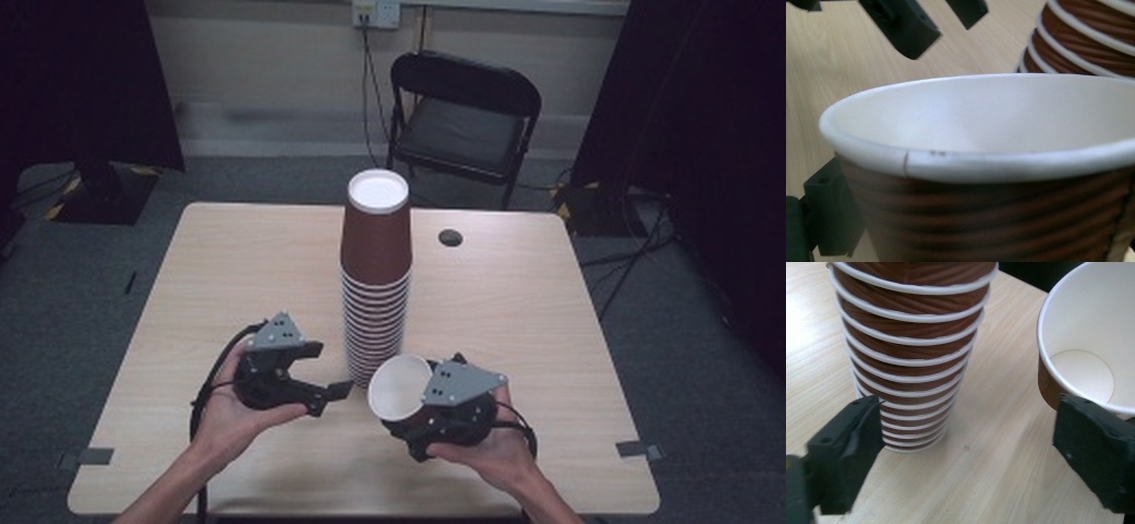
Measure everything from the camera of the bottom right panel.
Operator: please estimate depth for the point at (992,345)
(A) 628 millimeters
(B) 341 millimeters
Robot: (B)
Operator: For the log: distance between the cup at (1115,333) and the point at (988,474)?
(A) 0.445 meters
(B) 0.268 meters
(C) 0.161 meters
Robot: (C)
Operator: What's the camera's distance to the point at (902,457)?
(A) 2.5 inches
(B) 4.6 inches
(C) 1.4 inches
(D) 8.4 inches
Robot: (D)
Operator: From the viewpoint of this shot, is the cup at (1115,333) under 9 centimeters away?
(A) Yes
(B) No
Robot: (B)
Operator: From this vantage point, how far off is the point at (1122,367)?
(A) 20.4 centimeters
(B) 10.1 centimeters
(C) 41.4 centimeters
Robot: (A)
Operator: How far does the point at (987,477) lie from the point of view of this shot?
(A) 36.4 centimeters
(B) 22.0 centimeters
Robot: (B)
